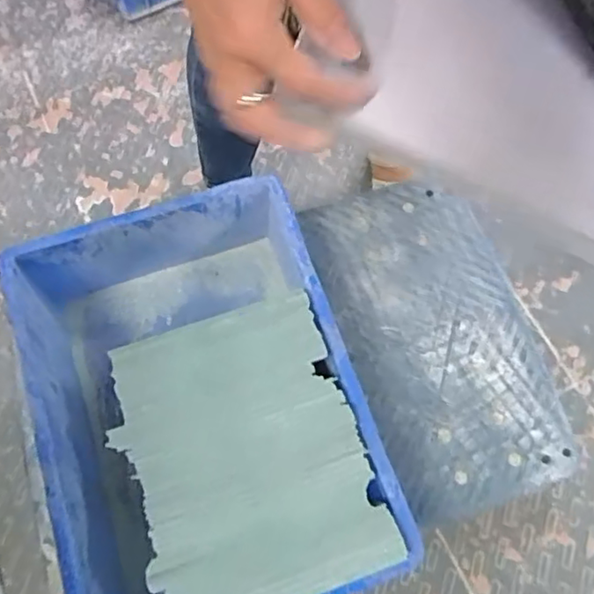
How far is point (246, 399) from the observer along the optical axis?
641 mm

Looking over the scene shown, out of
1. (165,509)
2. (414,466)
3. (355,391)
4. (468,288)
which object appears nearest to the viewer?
(165,509)

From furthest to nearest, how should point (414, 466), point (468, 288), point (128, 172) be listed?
point (128, 172)
point (468, 288)
point (414, 466)

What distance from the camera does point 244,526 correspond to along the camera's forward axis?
587 millimetres

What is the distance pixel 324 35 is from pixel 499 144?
0.106 meters

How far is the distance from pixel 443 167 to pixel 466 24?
3.20 inches

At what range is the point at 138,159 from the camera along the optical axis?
1.124m

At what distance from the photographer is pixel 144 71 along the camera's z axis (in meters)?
1.191

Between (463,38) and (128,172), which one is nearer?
(463,38)

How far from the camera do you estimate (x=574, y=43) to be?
0.298 metres

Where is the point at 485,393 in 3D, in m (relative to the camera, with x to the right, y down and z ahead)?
(0.260, 0.132, 0.840)

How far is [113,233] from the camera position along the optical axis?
2.396ft

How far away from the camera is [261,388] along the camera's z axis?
0.644 metres

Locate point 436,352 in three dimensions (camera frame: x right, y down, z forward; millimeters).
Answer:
(197, 76, 853)

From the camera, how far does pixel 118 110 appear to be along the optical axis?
1161 millimetres

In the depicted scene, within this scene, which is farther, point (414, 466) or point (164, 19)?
point (164, 19)

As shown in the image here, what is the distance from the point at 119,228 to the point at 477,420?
0.536 m

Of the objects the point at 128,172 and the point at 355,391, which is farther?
the point at 128,172

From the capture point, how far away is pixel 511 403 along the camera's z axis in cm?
83.6

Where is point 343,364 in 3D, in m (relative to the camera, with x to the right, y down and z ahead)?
(0.051, 0.074, 0.671)

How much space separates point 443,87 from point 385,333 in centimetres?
57.1

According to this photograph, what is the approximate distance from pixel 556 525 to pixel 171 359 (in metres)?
0.654

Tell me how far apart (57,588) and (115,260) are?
0.413 m
